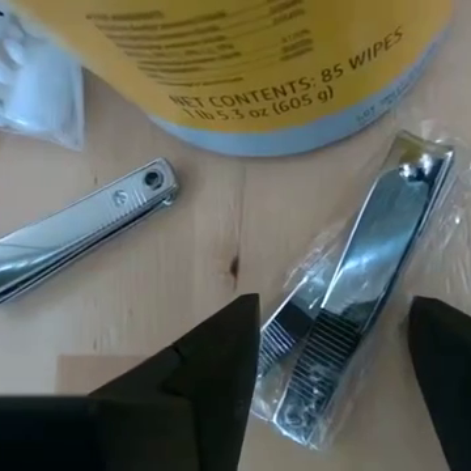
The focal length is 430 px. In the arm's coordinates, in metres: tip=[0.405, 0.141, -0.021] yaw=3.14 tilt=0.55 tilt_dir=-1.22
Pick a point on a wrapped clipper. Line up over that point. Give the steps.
Wrapped clipper: at (353, 295)
Spot straight below the gripper: (335, 309)
Error right in the picture: about 0.005 m
Error up in the picture: about 0.003 m
Picture right, in the arm's axes = (cos(yaw), sin(yaw)) = (cos(3.14), sin(3.14)) = (-1.000, 0.002)
Picture up, in the arm's axes = (-sin(yaw), cos(yaw)) = (-0.002, -1.000)
Move = error right * picture right + error up * picture up = 0.005 * (-1.000, 0.002) + 0.003 * (-0.002, -1.000) = (-0.005, -0.003) m
Target = tip + move = (0.405, 0.141) + (-0.005, -0.003) = (0.400, 0.138) m
Distance to move = sqrt((-0.005)^2 + (-0.003)^2) = 0.006 m
Lined up before the move (within 0.02 m)? 0.006 < 0.02, so yes
